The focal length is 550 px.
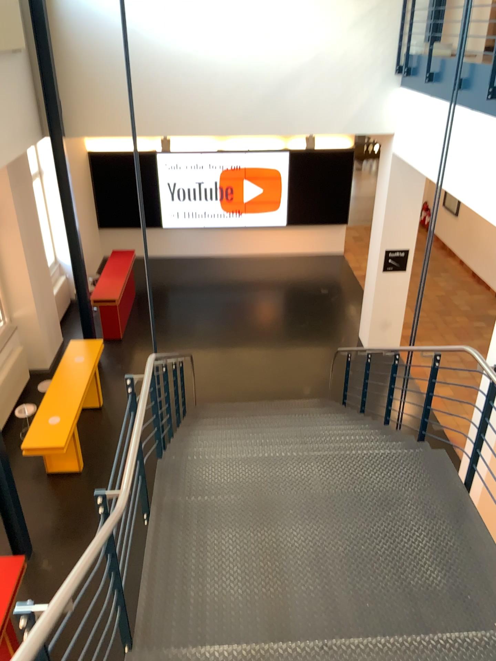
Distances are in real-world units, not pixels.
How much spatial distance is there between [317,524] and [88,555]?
2064 millimetres

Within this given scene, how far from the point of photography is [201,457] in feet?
13.9

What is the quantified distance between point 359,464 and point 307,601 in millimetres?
1204

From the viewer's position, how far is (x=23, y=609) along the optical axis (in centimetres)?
160

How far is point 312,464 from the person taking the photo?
4055 mm

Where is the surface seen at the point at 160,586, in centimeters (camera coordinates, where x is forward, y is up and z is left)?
(311, -148, 49)

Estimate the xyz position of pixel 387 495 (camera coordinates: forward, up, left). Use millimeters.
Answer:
(3738, -1170, -953)

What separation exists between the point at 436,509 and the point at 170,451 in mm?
2062

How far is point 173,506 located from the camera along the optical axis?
3633 mm

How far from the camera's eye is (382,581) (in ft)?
10.3

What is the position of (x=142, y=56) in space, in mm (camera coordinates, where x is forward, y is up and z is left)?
(4215, 2039, 802)

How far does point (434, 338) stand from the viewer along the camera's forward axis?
4.53 m

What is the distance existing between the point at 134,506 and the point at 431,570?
1778 millimetres

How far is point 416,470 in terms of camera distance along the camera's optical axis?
3943mm

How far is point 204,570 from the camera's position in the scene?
3201 mm

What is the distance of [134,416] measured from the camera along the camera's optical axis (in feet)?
9.55
